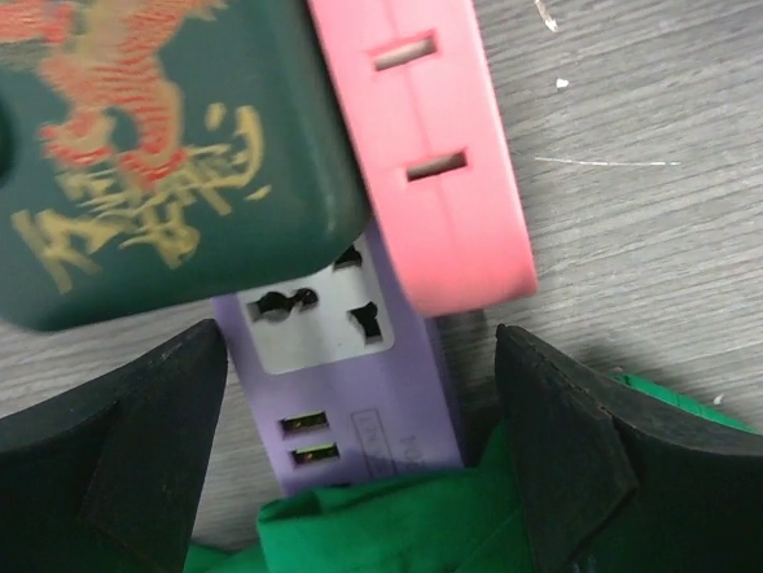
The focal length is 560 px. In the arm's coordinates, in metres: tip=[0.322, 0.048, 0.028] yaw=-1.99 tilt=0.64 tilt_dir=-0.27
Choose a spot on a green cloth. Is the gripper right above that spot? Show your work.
Green cloth: at (432, 521)
Spot straight below the gripper: (359, 332)
Error right in the image ≈ 0.020 m
Error up in the image ≈ -0.038 m
Image right, in the arm's axes = (cos(yaw), sin(yaw)) = (cos(-1.99), sin(-1.99)) = (-0.407, -0.913)
Image up, in the arm's axes = (-sin(yaw), cos(yaw)) = (0.913, -0.407)
Move = error right · image right + error up · image up = 0.020 · (-0.407, -0.913) + (-0.038) · (0.913, -0.407) = (-0.043, -0.003) m
Target = tip + move = (0.322, 0.048) + (-0.043, -0.003) = (0.279, 0.045) m
Length of the move = √((-0.043)² + (-0.003)²) = 0.043 m
Lined up (within 0.02 m)? 0.043 ≥ 0.02, so no
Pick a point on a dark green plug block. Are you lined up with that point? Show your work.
Dark green plug block: at (100, 79)
Spot straight below the gripper: (359, 332)
Error right in the image ≈ -0.019 m
Error up in the image ≈ 0.057 m
Image right, in the arm's axes = (cos(yaw), sin(yaw)) = (cos(-1.99), sin(-1.99)) = (-0.407, -0.913)
Image up, in the arm's axes = (-sin(yaw), cos(yaw)) = (0.913, -0.407)
Move = error right · image right + error up · image up = -0.019 · (-0.407, -0.913) + 0.057 · (0.913, -0.407) = (0.060, -0.006) m
Target = tip + move = (0.322, 0.048) + (0.060, -0.006) = (0.382, 0.042) m
Length of the move = √(0.060² + (-0.006)²) = 0.060 m
Lined up (within 0.02 m)? 0.060 ≥ 0.02, so no
